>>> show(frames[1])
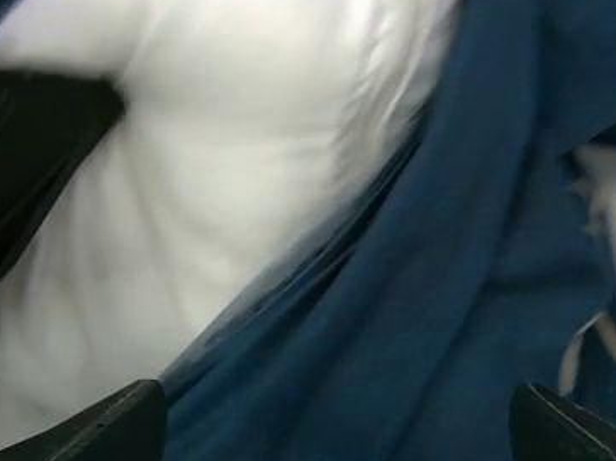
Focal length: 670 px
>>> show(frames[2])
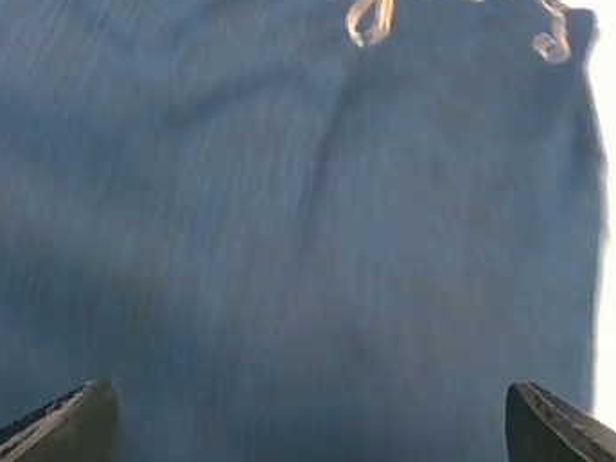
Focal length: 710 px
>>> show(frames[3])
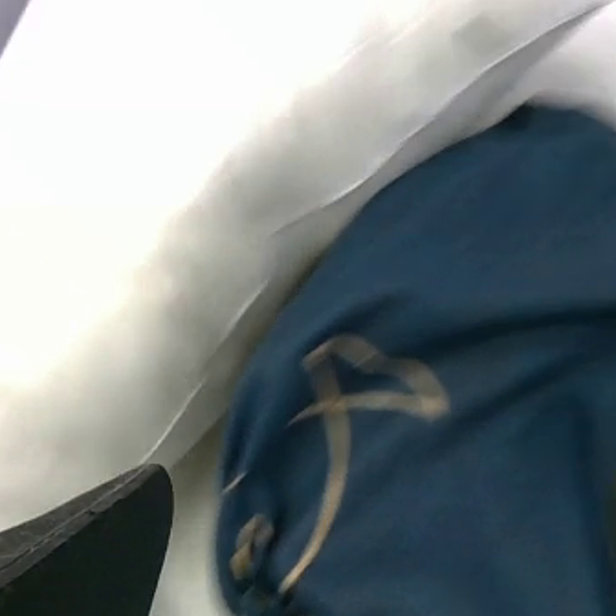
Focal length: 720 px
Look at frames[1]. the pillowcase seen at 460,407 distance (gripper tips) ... 96 mm.
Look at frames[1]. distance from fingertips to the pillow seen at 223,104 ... 93 mm.
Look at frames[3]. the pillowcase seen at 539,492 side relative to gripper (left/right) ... Right.
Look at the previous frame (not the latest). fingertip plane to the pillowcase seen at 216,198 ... 70 mm.
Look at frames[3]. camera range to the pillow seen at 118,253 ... 384 mm.
